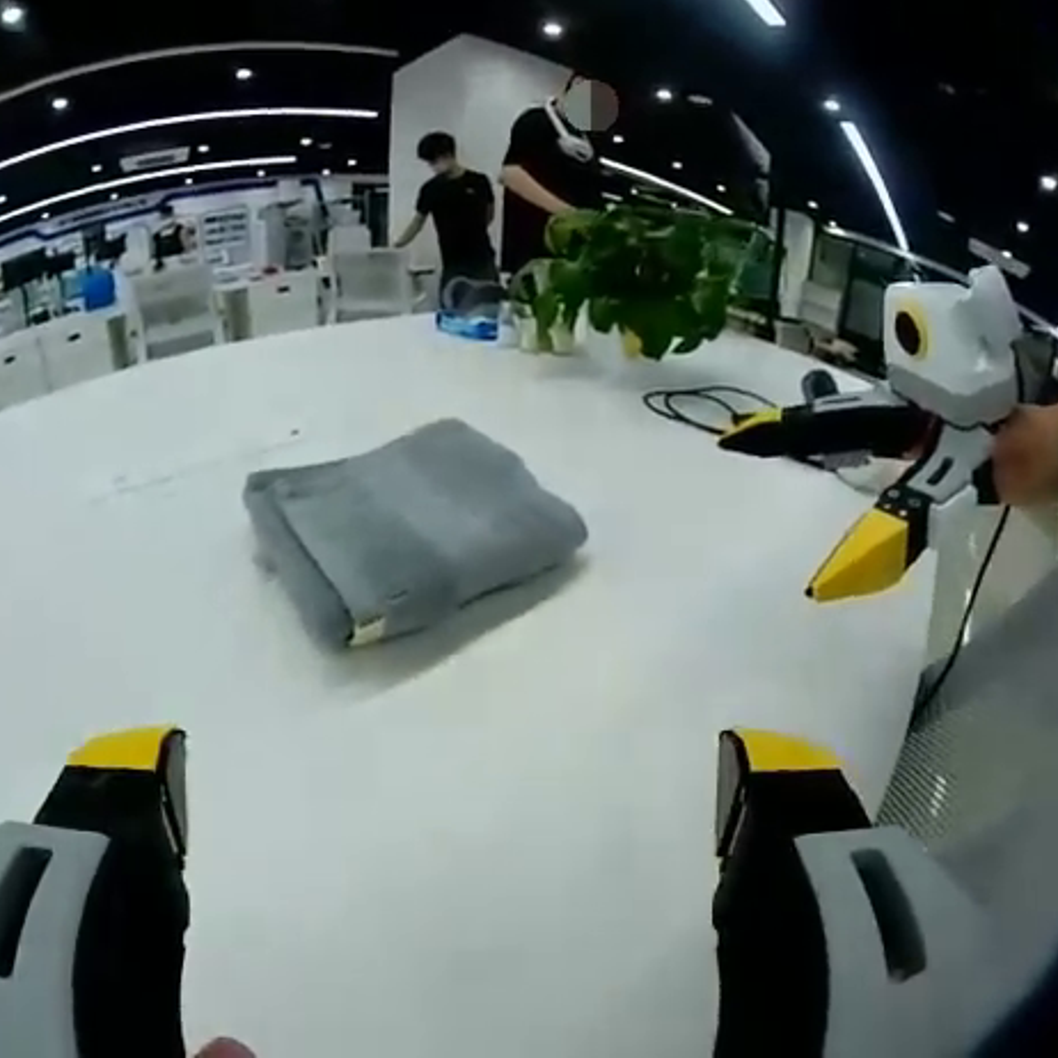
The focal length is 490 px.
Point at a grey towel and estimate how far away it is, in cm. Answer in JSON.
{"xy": [415, 527], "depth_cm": 28.9}
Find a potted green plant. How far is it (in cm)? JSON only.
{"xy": [644, 269], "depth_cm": 62.2}
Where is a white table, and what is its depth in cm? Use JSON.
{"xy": [443, 761], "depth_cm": 20.2}
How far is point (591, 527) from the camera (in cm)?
37.9
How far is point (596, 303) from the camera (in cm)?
66.3
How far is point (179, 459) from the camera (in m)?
0.445
